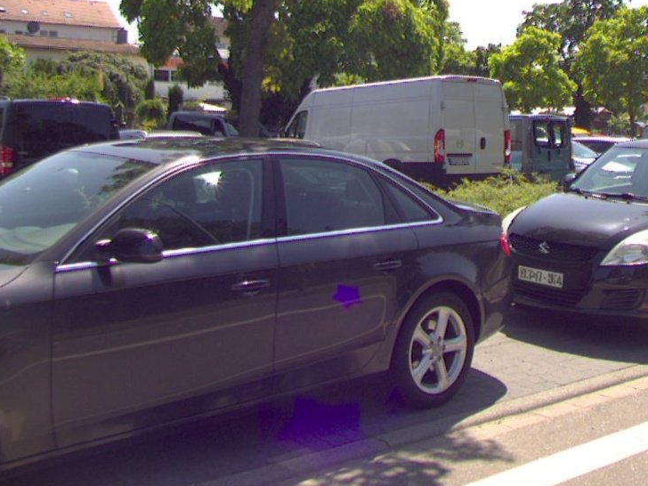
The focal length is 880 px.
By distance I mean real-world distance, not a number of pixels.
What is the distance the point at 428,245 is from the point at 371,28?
2602cm

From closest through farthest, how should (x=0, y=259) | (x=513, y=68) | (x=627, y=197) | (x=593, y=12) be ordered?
(x=0, y=259), (x=627, y=197), (x=513, y=68), (x=593, y=12)

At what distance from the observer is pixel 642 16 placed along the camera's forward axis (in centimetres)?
5190

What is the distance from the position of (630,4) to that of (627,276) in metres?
50.6

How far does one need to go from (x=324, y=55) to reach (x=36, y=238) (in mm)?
26792

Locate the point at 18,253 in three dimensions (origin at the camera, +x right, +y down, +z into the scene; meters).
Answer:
(-1.26, 0.03, 3.75)

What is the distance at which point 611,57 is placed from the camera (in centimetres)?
5084

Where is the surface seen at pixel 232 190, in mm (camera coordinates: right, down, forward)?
(-463, -262, 4545)

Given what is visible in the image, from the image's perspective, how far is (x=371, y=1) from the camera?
30.7 metres

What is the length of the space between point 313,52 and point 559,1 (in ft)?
133

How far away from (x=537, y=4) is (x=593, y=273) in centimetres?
6218

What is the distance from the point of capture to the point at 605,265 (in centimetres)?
645

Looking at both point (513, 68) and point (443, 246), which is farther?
point (513, 68)

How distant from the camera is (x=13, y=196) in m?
4.70

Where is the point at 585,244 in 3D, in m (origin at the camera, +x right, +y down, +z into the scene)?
(1.94, 0.01, 6.49)

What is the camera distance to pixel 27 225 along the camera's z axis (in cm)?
387

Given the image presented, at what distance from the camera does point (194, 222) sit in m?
5.42

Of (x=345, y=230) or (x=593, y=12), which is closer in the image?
(x=345, y=230)

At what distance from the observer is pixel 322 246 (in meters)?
4.37

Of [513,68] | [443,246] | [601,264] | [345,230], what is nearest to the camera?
[345,230]

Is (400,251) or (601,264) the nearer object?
(400,251)

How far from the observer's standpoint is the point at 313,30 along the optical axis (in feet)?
97.9

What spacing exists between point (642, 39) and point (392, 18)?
84.8ft
